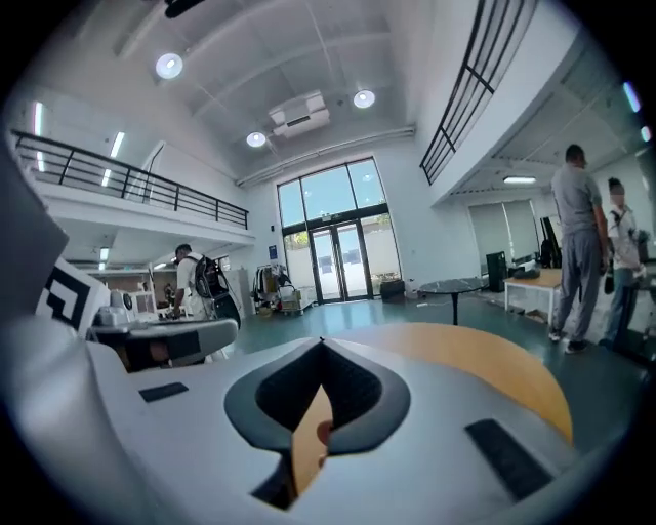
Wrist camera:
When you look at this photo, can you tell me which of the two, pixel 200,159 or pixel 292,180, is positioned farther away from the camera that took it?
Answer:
Pixel 292,180.
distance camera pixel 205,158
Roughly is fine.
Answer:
3.0 metres.
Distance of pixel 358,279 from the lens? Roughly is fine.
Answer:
4.0 metres.
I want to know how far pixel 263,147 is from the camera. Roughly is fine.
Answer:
3.8 metres.
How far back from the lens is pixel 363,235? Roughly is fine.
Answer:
4.0 metres.
